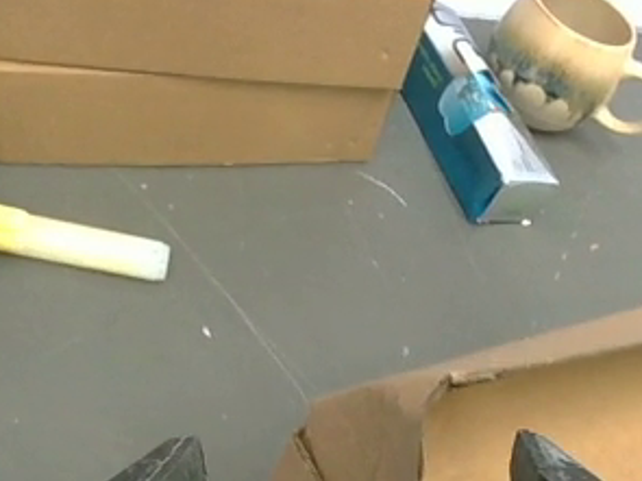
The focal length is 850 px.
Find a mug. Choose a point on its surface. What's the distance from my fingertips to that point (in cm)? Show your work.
Where the fingertips would meet: at (353, 457), depth: about 14.9 cm
Mug: at (562, 42), depth: about 58.9 cm
Ahead = object depth - fingertip depth = 58.9 - 14.9 = 44.0 cm
Right of the fingertips: about 14.8 cm
Down from the fingertips: about -23.1 cm
Straight-line distance = sqrt(ahead^2 + right^2 + down^2) = sqrt(44.0^2 + 14.8^2 + (-23.1)^2) = 51.9 cm
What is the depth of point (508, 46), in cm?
61.7
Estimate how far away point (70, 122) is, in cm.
46.1
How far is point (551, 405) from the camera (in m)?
0.23
